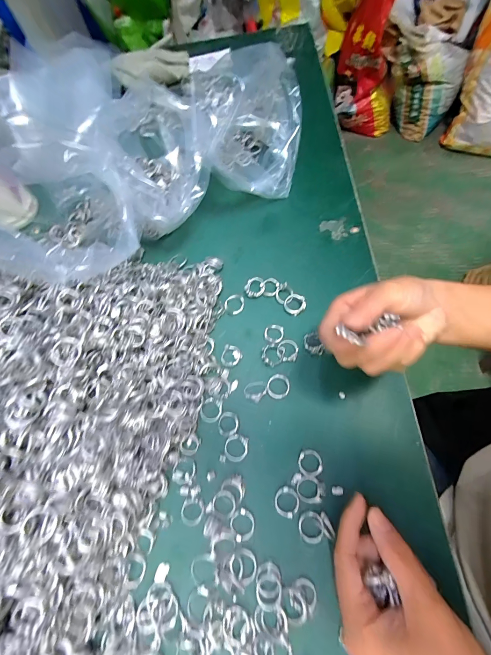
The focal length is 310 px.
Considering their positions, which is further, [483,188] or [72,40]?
[483,188]

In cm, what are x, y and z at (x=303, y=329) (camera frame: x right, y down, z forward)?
(6.1, 0.2, 32.8)

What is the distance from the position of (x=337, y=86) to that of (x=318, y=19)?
0.874 ft

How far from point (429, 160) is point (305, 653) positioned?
174.5 cm

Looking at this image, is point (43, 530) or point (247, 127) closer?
point (43, 530)

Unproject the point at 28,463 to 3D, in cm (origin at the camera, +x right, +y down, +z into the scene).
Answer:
(-15.8, 9.9, 22.7)

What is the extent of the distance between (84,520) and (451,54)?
1.918 metres

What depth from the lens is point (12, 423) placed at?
9.16 inches

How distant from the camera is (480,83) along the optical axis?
1.246 meters

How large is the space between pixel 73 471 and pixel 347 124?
177.2cm

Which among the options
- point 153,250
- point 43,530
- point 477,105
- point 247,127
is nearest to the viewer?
point 43,530

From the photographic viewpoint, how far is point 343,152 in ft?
1.401

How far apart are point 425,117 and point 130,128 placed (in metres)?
1.509

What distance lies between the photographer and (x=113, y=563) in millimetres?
242

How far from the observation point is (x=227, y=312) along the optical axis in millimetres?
342

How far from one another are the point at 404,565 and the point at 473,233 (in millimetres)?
1479

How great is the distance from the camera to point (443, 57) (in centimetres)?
128.6

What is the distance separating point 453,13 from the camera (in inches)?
50.79

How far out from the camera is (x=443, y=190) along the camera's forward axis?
136.3 centimetres

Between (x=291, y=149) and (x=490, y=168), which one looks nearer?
(x=291, y=149)

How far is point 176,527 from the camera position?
26.7 cm

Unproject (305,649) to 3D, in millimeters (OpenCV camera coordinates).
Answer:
(44, 236, 229)

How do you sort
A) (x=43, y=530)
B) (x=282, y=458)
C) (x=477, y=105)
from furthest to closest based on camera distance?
(x=477, y=105), (x=282, y=458), (x=43, y=530)
